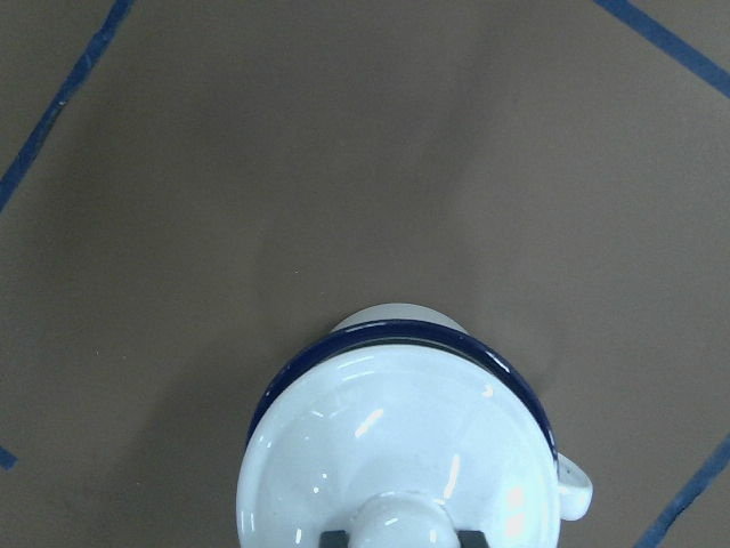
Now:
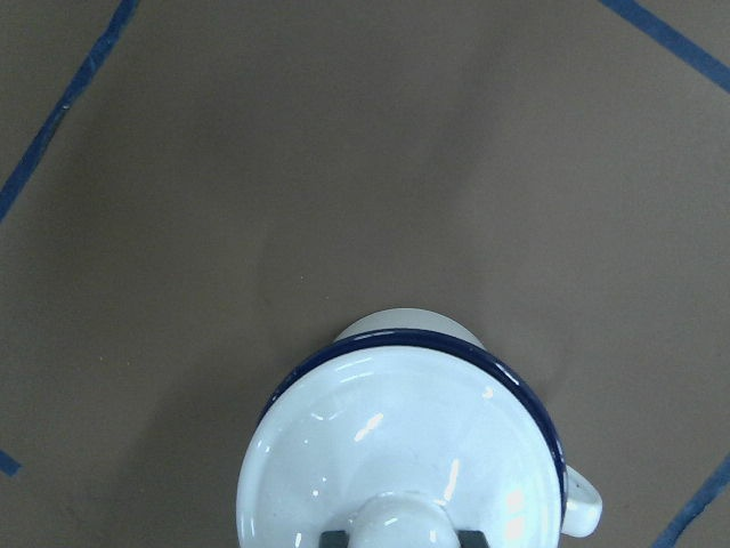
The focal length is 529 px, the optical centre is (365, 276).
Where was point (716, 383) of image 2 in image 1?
[705, 376]
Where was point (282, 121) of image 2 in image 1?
[277, 118]
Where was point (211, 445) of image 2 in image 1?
[207, 439]
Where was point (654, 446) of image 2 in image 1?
[644, 439]
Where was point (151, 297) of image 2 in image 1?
[147, 292]
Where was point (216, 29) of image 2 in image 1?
[211, 25]
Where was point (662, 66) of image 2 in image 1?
[653, 64]
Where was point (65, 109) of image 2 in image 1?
[61, 105]
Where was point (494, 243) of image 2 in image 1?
[487, 239]
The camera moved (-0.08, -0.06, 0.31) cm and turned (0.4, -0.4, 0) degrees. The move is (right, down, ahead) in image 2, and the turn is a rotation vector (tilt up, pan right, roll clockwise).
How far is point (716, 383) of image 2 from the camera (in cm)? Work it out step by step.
Match in image 1: (705, 376)
Lens distortion: small
With the camera's turn undone = (705, 376) rotated by (-0.4, 0.4, 0) degrees = (711, 380)
Disparity in x = 711 - 716 = -5 px, too small to triangulate
Depth by eye ~ 27.1 cm
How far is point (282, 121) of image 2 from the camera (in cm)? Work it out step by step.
Match in image 1: (277, 118)
Lens distortion: small
With the camera's turn undone = (277, 118) rotated by (-0.4, 0.4, 0) degrees = (281, 122)
Disparity in x = 281 - 282 = -1 px, too small to triangulate
Depth by eye ~ 28.2 cm
